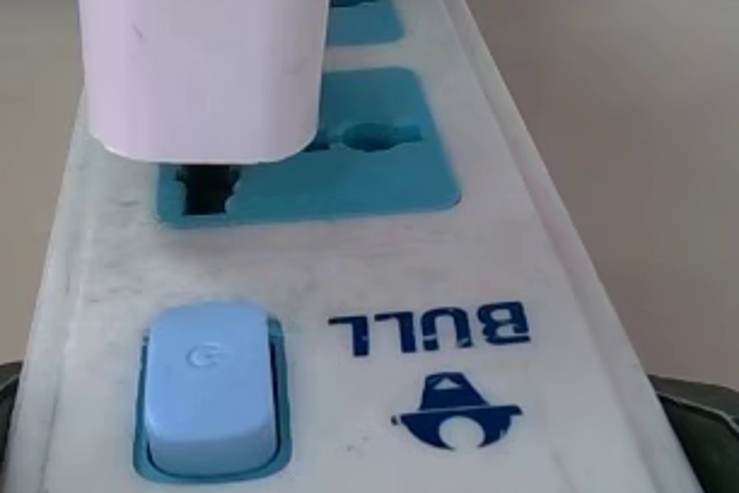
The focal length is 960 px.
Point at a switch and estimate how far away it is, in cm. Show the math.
Location: (206, 404)
Opposite edges: (143, 395), (273, 386)
Apparent span = √((273 - 143)² + (395 - 386)²) = 130 px
Physical span ≈ 1.1 cm
Depth = focal length × physical span / apparent span = 960 × 1.1 / 130 = 8.1 cm
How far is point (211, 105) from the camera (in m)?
0.08
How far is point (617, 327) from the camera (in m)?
0.08
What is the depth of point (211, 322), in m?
0.08
